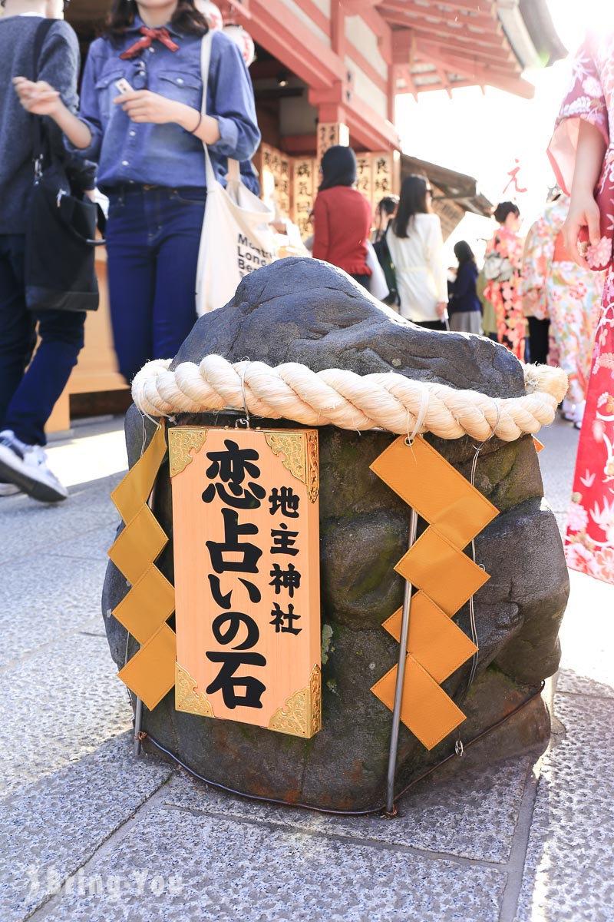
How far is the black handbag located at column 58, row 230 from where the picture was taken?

2.79 meters

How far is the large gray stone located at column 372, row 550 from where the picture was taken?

1.38 meters

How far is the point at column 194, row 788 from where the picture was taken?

1.47 meters

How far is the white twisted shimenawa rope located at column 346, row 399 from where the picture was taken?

1.33 meters

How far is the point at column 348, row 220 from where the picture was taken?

3.79 meters

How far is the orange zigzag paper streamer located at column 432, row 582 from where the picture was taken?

1.39 meters

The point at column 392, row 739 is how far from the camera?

1.39 meters

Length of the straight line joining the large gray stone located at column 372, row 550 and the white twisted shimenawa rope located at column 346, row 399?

0.18 meters

